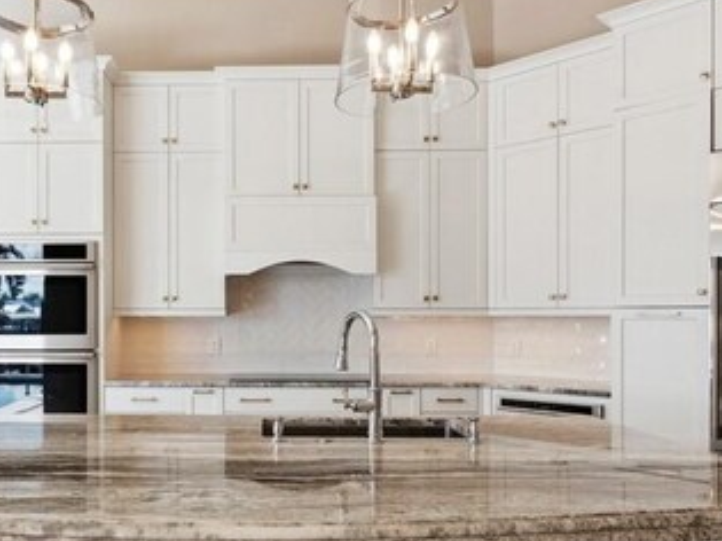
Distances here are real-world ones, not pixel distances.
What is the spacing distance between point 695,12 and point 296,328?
2.63 metres

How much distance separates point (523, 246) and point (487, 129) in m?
0.73

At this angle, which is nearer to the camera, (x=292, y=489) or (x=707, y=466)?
(x=292, y=489)

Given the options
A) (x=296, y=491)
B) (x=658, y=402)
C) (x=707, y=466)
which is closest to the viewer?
(x=296, y=491)

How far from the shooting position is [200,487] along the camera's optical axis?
58.3 inches

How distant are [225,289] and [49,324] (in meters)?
1.09

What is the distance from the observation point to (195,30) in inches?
193

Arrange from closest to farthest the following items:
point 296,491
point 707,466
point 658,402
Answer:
point 296,491
point 707,466
point 658,402

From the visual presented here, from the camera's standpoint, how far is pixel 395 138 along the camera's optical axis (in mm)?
4623

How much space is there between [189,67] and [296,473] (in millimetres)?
3805

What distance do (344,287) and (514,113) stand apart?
140cm

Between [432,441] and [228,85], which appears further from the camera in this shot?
[228,85]

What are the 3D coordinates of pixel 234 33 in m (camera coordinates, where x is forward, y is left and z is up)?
(4.95, 0.82, 1.52)

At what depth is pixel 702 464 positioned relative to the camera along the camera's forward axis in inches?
72.2

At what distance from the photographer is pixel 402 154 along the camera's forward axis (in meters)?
4.63

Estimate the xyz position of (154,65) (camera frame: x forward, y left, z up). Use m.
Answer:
(4.85, 1.33, 1.31)

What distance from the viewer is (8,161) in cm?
415

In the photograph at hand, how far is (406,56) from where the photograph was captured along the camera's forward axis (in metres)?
2.25

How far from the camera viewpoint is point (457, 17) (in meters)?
2.30

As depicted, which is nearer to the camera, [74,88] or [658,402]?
[74,88]

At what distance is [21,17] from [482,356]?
3.58m

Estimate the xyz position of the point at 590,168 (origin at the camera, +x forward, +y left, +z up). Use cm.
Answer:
(422, -115, 51)

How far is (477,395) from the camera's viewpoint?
4.38 meters
